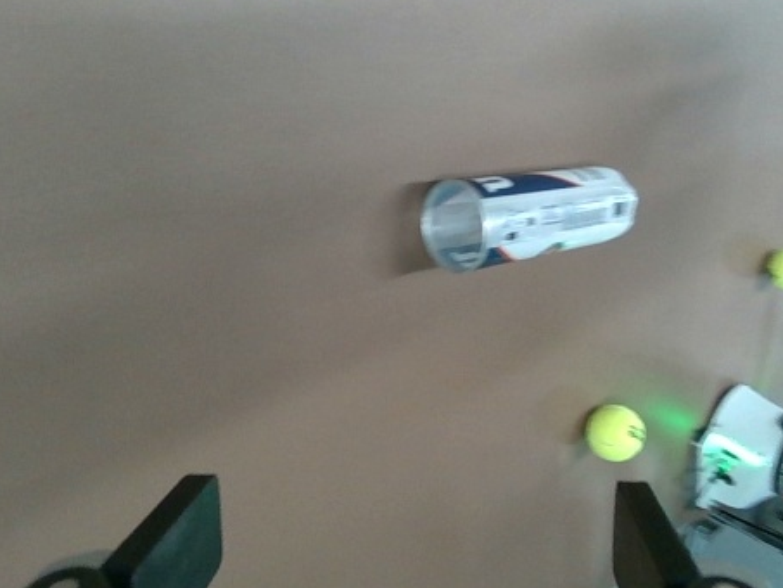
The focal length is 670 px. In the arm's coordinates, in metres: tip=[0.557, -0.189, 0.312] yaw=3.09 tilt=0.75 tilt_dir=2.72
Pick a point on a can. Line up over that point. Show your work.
Can: pixel (502, 218)
Spot straight below the gripper: (87, 244)
Gap right in the picture ≈ 0.279 m
Gap up in the picture ≈ -0.028 m, after correcting for the viewing angle (in raw pixels, the point is above the landing spot)
Picture right, in the arm's axes = (cos(yaw), sin(yaw)) = (cos(3.09), sin(3.09)) = (-0.999, 0.052)
Picture up, in the arm's axes = (-sin(yaw), cos(yaw)) = (-0.052, -0.999)
Move = gap right × picture right + gap up × picture up = 0.279 × (-0.999, 0.052) + (-0.028) × (-0.052, -0.999) = (-0.277, 0.042) m
Target = tip + move = (0.557, -0.189) + (-0.277, 0.042) = (0.280, -0.147) m
Length of the move = √((-0.277)² + 0.042²) = 0.280 m
Lined up before the move (within 0.02 m)? 0.280 ≥ 0.02, so no
